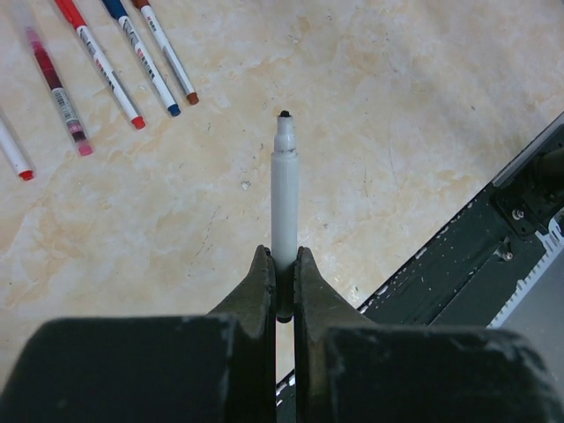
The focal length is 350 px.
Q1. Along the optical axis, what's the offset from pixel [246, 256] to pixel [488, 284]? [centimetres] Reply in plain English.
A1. About 7.3 cm.

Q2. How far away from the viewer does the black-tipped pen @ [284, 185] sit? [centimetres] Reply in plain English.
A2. Depth: 11.0 cm.

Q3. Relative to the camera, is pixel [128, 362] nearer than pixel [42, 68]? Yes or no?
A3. yes

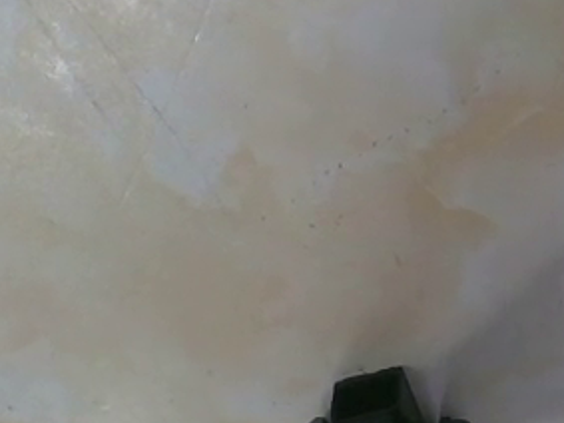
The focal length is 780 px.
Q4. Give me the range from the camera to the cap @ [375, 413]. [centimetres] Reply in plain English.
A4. The cap @ [375, 413] sits about 13.2 cm away.

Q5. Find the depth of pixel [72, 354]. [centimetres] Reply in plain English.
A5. It's about 14.9 cm away.

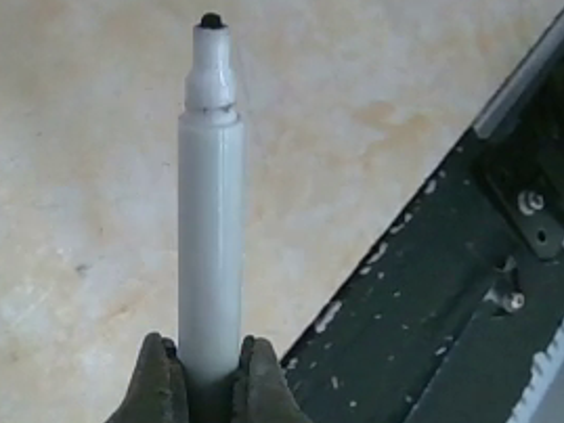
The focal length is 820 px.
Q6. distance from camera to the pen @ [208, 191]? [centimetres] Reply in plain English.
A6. The camera is 11.0 cm from the pen @ [208, 191].

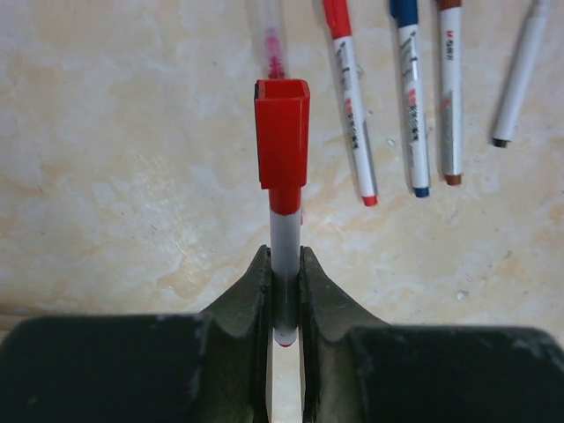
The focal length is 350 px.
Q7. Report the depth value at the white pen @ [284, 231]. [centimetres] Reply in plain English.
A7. I'd estimate 9.4 cm.

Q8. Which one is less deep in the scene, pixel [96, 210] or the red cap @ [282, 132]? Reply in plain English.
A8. The red cap @ [282, 132].

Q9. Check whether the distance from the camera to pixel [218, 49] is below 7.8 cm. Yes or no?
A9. no

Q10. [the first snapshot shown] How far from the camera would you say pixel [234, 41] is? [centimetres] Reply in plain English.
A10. It's 34.9 cm away.

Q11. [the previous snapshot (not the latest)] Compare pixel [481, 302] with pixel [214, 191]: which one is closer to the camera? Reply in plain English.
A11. Pretty sure it's pixel [214, 191].

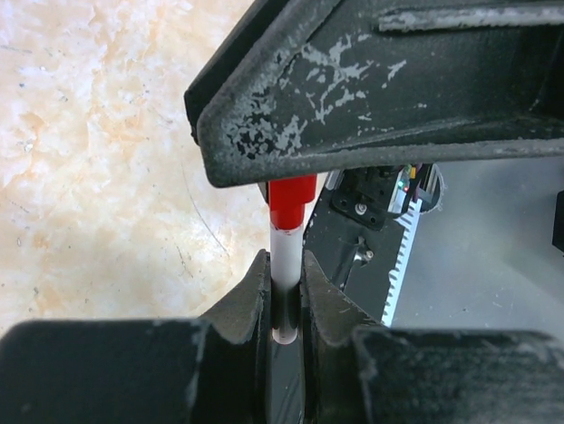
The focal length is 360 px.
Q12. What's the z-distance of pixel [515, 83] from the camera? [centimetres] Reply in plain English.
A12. The camera is 6.9 cm from pixel [515, 83].

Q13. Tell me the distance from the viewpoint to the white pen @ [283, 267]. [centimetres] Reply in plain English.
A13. I'd estimate 10.6 cm.

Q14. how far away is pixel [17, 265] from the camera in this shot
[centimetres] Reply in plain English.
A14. It's 28.4 cm away.

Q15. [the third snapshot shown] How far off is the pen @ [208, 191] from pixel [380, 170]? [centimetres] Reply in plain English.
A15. That's roughly 28.9 cm.

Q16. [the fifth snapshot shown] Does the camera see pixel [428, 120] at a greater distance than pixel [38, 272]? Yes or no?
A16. no

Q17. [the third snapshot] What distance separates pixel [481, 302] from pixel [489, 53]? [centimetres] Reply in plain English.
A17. About 13.9 cm.

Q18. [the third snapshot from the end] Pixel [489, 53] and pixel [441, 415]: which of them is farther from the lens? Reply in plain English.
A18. Pixel [489, 53] lies farther out.

